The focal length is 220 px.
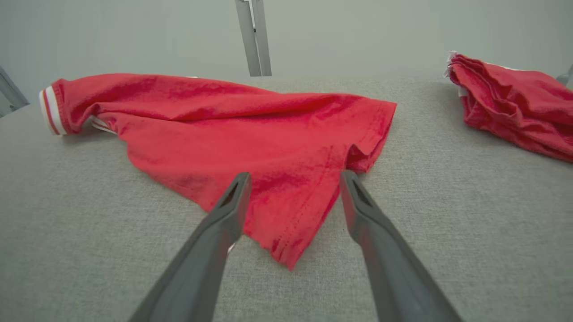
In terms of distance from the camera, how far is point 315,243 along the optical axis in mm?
159

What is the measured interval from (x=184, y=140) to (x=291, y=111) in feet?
0.402

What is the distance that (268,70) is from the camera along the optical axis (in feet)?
2.380

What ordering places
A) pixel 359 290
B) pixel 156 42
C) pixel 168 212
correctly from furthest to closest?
pixel 156 42 > pixel 168 212 > pixel 359 290

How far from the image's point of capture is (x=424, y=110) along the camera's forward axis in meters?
0.274

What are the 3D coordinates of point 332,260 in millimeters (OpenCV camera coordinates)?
(32, 70, 150)

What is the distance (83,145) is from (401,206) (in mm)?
370

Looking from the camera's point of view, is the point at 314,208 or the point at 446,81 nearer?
the point at 314,208

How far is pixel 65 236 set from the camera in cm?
18.0

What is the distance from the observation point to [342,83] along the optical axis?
1.169 ft

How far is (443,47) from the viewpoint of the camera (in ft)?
2.081

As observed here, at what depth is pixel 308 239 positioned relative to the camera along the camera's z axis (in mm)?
141

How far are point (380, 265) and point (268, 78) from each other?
0.382 meters

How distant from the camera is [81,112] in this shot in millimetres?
254

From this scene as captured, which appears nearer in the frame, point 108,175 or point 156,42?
point 108,175

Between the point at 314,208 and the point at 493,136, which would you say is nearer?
the point at 314,208

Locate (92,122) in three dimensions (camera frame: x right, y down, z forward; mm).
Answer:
(-247, -47, 275)

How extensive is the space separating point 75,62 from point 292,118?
97.4cm

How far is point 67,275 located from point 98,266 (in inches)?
0.99

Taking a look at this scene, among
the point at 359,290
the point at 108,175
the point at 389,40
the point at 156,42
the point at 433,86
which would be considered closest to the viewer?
the point at 359,290

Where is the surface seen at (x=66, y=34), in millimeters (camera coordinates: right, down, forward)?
(-744, -423, 704)

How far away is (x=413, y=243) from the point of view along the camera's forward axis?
0.153 metres

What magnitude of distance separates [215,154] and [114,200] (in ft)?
0.335
